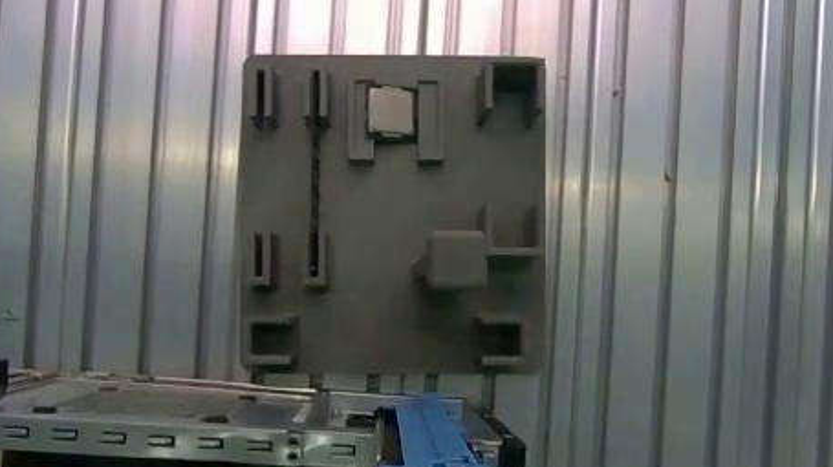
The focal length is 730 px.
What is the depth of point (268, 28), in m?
0.504
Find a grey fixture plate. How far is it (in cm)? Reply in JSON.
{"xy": [390, 171], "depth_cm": 49.5}
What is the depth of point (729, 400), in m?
0.504
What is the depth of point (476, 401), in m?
0.501
